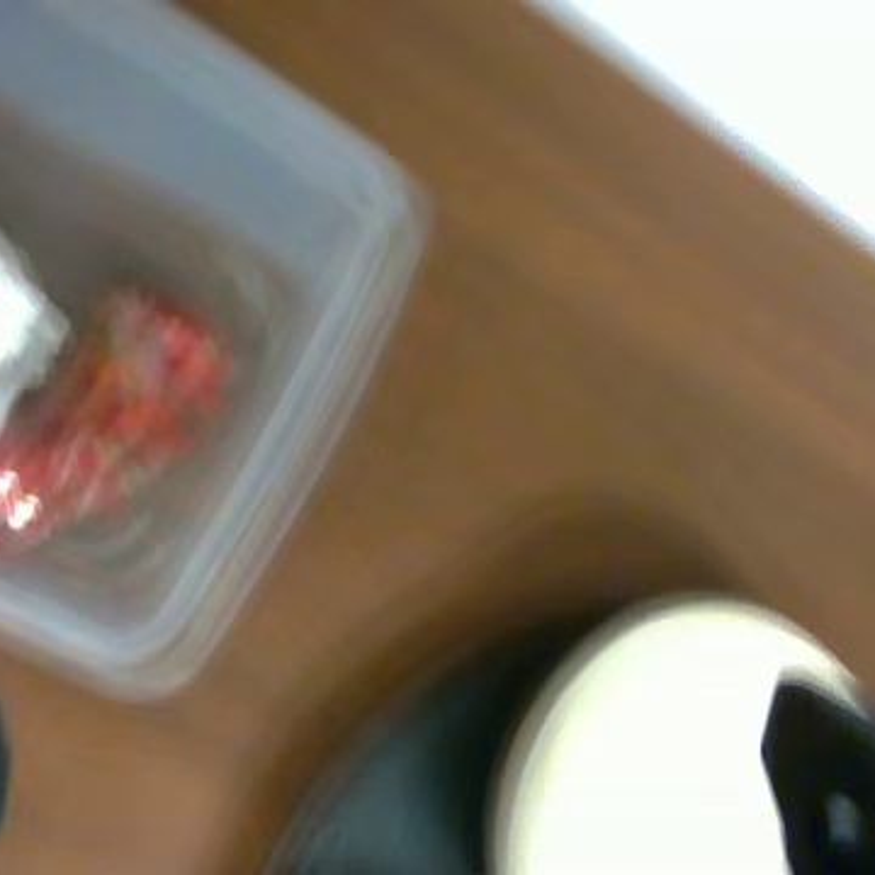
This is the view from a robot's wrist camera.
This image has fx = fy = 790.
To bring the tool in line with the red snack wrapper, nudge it left.
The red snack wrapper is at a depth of 0.294 m.
